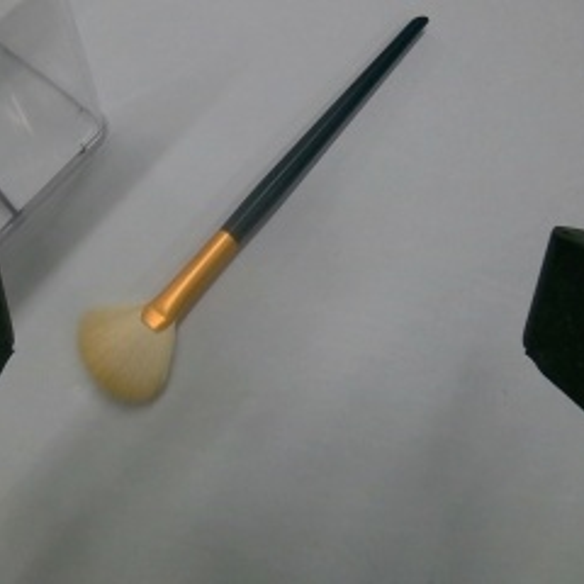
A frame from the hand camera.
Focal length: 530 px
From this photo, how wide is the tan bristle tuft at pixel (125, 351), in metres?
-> 0.025 m.
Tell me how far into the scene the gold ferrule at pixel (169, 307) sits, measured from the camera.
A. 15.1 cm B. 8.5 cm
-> A.
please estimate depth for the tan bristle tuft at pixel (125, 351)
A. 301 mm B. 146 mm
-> B.
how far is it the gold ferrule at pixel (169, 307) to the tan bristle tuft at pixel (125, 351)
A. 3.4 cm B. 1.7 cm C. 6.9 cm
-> B.
